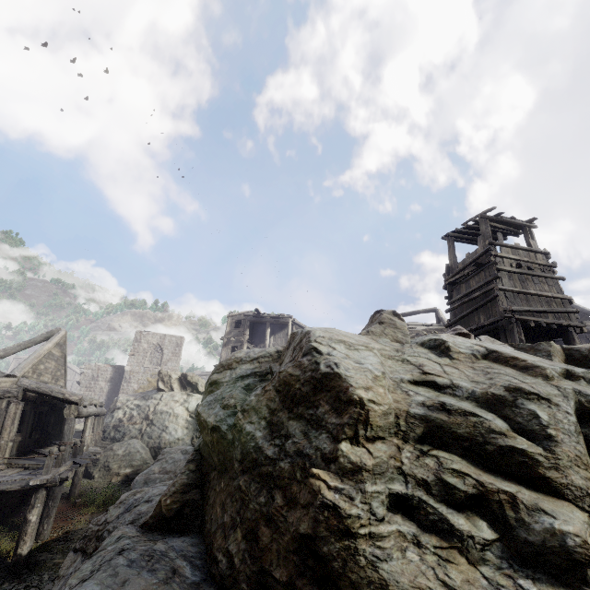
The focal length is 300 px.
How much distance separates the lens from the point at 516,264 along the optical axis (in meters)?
13.7

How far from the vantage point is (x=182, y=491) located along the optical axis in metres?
4.98

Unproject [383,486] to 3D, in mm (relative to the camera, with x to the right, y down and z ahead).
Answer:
(858, 1864, 2875)

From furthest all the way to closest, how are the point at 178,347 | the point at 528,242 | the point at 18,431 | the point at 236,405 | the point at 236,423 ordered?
the point at 178,347
the point at 528,242
the point at 18,431
the point at 236,405
the point at 236,423

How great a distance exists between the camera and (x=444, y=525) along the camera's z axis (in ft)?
8.99

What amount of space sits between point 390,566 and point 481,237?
15.4 meters

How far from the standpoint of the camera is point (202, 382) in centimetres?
2522

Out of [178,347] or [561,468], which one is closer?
[561,468]

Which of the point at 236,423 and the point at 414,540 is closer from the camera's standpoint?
the point at 414,540

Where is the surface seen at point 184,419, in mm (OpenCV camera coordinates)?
(-8192, 9289, 21938)

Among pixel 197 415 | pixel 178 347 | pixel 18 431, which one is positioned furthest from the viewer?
pixel 178 347

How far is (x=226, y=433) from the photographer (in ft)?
14.5

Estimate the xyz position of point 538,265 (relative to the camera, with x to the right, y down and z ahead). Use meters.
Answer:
(11.57, -1.38, 13.99)

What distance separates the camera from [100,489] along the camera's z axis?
1684 cm

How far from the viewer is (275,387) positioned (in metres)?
4.22

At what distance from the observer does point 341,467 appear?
2912mm

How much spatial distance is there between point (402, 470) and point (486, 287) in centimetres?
1337

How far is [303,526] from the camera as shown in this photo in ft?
9.18

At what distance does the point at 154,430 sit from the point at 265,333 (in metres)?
12.9

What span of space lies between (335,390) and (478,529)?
1770mm

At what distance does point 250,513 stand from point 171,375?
24.2m

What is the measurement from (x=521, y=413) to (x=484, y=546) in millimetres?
1441

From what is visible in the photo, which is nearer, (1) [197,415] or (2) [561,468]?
(2) [561,468]
